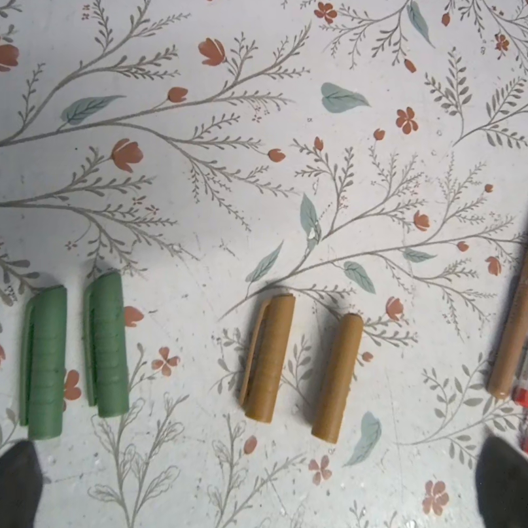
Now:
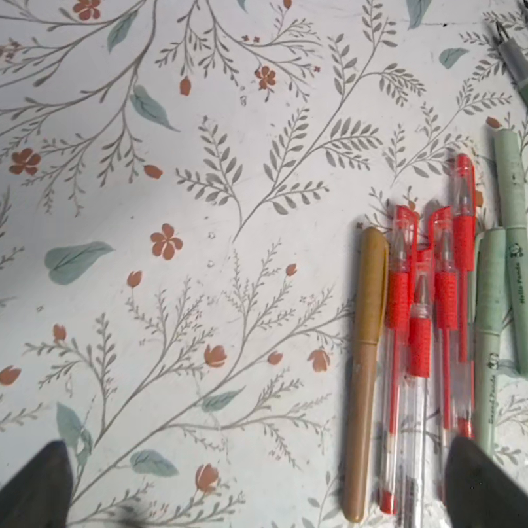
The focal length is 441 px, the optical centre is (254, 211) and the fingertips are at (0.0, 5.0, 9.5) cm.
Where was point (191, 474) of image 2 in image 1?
[384, 299]
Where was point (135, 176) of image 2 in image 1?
[396, 62]
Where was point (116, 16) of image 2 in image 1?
out of view
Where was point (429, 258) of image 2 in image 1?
out of view
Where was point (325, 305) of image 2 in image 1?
[507, 227]
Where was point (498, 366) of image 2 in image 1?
out of view
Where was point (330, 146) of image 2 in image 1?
out of view
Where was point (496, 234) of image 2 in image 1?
out of view
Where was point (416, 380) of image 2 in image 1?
out of view
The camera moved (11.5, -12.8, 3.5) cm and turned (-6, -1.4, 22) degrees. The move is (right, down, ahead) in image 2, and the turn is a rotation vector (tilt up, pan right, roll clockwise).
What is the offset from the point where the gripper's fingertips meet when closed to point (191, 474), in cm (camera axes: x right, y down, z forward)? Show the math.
Match in image 1: (384, 299)
Lens distortion: small
Without the rotation = (384, 299) rotated by (6, 1.4, -22) degrees = (409, 197)
Shift in y = 197 - 474 = -277 px
Pixels from centre = 197 - 211 = -14 px
Depth = (focal length · move down - pixels from centre · move ahead) / shift = (441 · (-12.8) - (-14) · 3.5) / (-277) = (-5644.8 - (-49)) / (-277) = -5595.8 / (-277) = 20.2 cm
Right of the camera ≈ -2.9 cm
Down from the camera ≈ 11.3 cm
Offset = (right, down, depth) - fingertips = (-2.9, 11.3, 20.2) - (0.0, 5.0, 9.5) = (-2.9, 6.3, 10.7) cm
Between the fingers? no
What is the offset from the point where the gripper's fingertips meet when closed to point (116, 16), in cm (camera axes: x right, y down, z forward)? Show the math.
Match in image 1: out of view, so can't triangulate
Depth by eye ≈ 24.8 cm
Right of the camera ≈ -7.8 cm
Down from the camera ≈ -10.3 cm
Offset = (right, down, depth) - fingertips = (-7.8, -10.3, 24.8) - (0.0, 5.0, 9.5) = (-7.8, -15.3, 15.3) cm
Between the fingers? no
